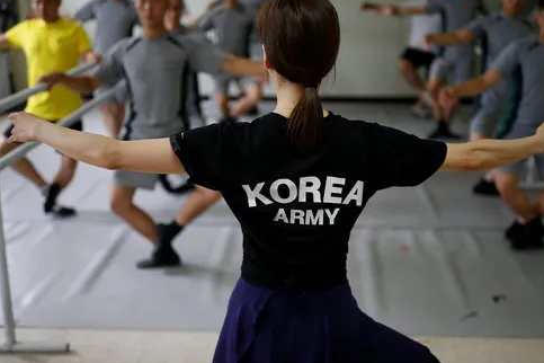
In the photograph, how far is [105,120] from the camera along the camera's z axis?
526 cm

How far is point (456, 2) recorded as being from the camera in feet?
20.3

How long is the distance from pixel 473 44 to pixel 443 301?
3.53 m

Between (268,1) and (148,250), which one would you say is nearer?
(268,1)

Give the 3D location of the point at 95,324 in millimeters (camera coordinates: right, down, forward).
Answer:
(-745, 600, 2987)

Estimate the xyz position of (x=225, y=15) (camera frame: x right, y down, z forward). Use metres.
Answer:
(-0.40, -1.46, 6.06)

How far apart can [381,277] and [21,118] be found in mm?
2251

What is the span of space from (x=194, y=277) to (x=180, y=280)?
7 cm

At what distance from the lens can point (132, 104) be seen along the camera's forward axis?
3.49 meters

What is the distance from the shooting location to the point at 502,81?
15.0ft

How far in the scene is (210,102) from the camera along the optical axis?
7.75m

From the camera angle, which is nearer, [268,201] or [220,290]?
[268,201]

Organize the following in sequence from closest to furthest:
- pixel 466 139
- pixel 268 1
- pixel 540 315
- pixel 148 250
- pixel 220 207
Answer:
pixel 268 1 → pixel 540 315 → pixel 148 250 → pixel 220 207 → pixel 466 139

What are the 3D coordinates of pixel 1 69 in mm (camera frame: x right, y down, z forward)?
(-2865, -1191, 7468)

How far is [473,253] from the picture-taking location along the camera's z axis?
3.65 m

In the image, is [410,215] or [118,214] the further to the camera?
[410,215]

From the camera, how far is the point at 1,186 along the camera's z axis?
4930 millimetres

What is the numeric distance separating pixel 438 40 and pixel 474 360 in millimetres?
2420

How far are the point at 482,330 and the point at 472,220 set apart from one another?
4.49 ft

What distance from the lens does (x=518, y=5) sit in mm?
4517

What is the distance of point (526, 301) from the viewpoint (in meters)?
3.12

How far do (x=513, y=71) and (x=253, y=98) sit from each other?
10.2ft

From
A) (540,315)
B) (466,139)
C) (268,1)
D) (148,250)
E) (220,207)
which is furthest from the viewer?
(466,139)
